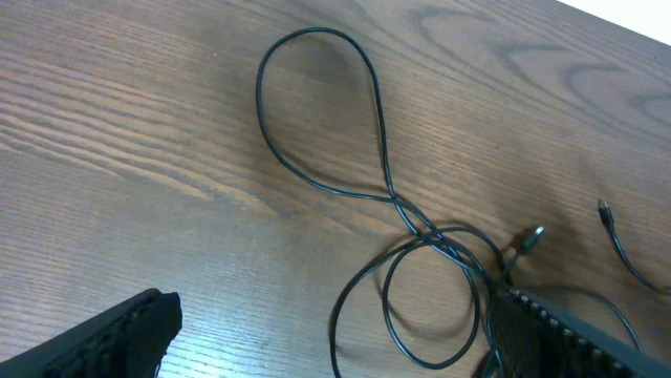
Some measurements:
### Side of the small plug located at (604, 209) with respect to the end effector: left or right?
right

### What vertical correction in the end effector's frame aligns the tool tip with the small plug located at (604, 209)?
0.117 m down

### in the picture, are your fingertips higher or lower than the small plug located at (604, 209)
lower

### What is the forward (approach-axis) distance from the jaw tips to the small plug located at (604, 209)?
0.265 m

